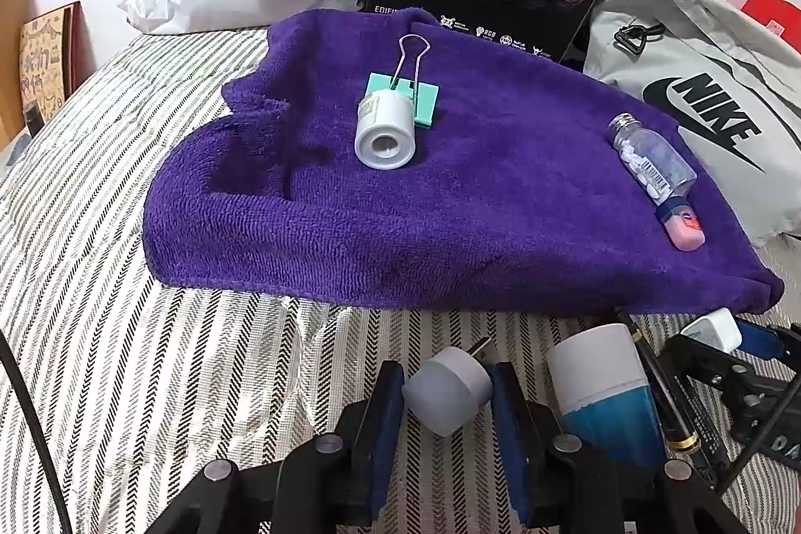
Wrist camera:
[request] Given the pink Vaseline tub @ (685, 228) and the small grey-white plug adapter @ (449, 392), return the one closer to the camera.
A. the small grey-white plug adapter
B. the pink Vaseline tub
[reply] A
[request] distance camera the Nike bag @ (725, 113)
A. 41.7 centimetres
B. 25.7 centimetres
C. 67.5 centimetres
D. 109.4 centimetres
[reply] B
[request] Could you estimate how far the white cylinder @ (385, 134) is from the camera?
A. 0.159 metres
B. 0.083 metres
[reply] A
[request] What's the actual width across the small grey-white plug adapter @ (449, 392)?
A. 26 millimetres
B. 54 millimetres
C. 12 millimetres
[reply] A
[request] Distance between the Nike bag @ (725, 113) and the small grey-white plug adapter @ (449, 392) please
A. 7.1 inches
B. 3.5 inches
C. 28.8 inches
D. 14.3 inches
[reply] D
